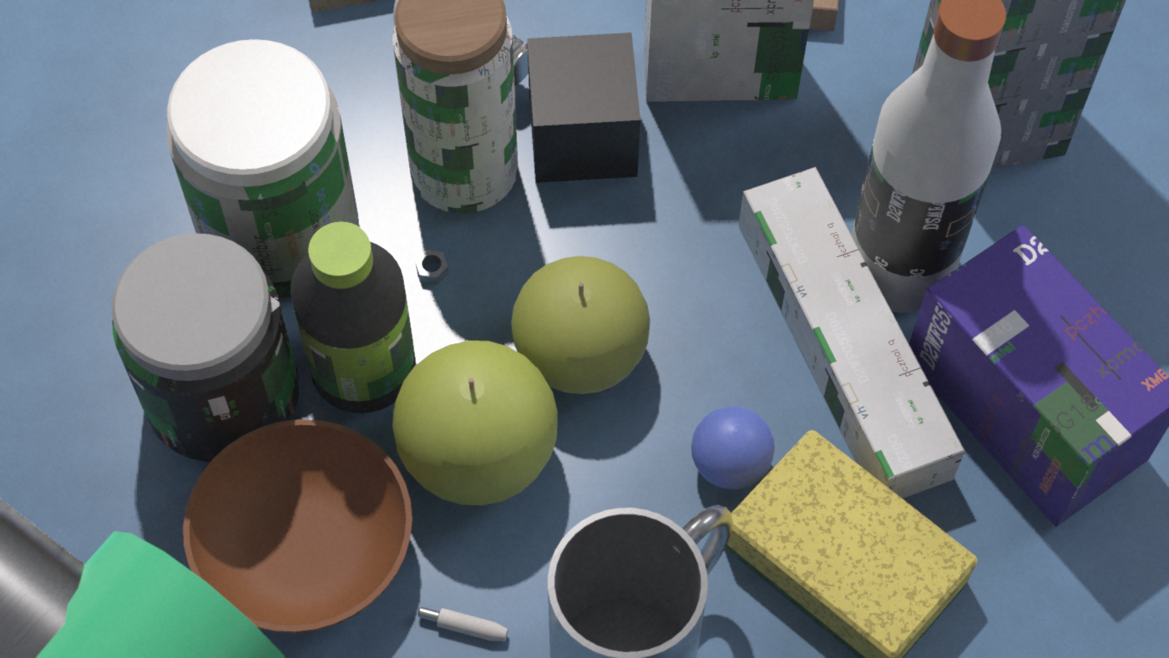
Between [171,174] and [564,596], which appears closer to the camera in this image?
[564,596]

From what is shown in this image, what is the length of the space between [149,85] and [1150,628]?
0.629 m

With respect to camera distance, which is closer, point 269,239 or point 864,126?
point 269,239

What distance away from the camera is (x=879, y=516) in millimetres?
1023

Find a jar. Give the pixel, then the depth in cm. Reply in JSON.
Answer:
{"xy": [457, 100], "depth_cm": 103.7}

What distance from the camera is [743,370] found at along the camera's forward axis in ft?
3.598

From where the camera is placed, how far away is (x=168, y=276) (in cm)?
99.9

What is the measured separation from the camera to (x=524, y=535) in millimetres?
1052

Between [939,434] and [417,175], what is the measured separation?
1.040ft

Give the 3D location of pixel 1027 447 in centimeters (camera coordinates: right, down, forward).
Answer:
(22.4, 6.0, 103.2)

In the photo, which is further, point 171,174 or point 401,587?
point 171,174

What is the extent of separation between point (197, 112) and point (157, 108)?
0.165 meters

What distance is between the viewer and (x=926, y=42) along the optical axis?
3.734ft

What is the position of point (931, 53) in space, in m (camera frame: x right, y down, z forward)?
(0.161, -0.127, 0.947)

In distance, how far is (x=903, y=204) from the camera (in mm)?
1021

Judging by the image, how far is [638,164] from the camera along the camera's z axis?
3.797ft

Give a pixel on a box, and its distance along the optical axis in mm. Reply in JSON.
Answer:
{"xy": [849, 335], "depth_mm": 1065}

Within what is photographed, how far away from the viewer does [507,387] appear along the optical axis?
100.8 centimetres

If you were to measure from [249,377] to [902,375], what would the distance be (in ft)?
1.091
